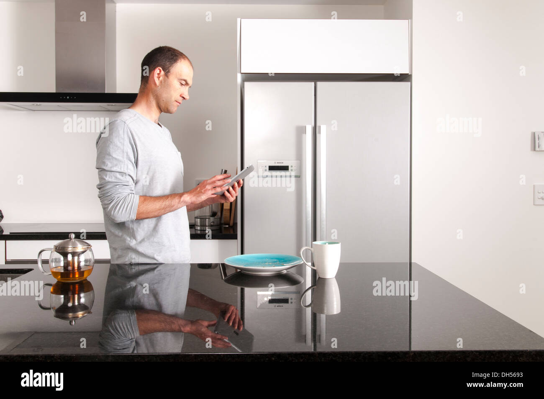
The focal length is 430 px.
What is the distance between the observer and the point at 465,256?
2432 mm

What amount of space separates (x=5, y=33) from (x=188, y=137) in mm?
1400

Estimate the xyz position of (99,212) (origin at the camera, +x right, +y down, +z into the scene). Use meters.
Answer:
(-1.16, 0.09, 2.92)

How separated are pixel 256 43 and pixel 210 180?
4.26 feet

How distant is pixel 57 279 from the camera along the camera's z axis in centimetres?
112

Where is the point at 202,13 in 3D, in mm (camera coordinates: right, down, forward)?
(-476, -1276, 2967)

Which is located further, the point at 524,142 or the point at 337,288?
the point at 524,142

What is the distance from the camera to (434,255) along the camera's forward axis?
2424mm

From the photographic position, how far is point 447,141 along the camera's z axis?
242 cm

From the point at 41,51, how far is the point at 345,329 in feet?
9.75

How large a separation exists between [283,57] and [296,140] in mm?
475

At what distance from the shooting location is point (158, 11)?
2955 millimetres

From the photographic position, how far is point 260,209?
2.38 metres

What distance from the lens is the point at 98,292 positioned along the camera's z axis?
1.02 m

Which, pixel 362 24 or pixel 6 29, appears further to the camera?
pixel 6 29

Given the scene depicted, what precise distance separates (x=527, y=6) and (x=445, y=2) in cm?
48

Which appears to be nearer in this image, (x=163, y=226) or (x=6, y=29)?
(x=163, y=226)

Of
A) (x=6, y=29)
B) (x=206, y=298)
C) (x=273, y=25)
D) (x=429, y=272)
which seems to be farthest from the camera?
(x=6, y=29)

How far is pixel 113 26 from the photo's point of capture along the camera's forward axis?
2863 mm

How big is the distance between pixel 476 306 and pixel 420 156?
1.61 m

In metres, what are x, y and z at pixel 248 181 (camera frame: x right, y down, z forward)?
(-0.13, -0.10, 2.37)

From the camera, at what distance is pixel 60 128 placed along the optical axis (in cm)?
292

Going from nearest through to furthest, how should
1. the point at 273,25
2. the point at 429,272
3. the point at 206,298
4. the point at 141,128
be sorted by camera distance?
the point at 206,298 → the point at 429,272 → the point at 141,128 → the point at 273,25
